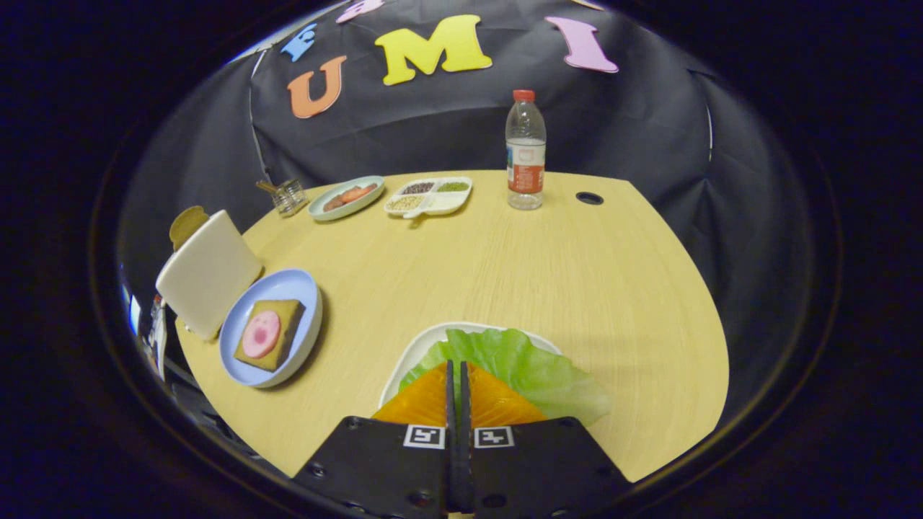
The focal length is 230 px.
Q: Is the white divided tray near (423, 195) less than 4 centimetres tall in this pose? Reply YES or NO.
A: YES
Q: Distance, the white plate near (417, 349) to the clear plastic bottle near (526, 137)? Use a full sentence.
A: The clear plastic bottle near (526, 137) lies at a distance from the white plate near (417, 349) of about 34 centimetres.
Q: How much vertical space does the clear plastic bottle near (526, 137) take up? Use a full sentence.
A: In this pose, the height of the clear plastic bottle near (526, 137) is 21 centimetres.
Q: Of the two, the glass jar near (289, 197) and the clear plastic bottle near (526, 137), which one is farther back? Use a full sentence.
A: Between the glass jar near (289, 197) and the clear plastic bottle near (526, 137), the one lying at greater depth is the glass jar.
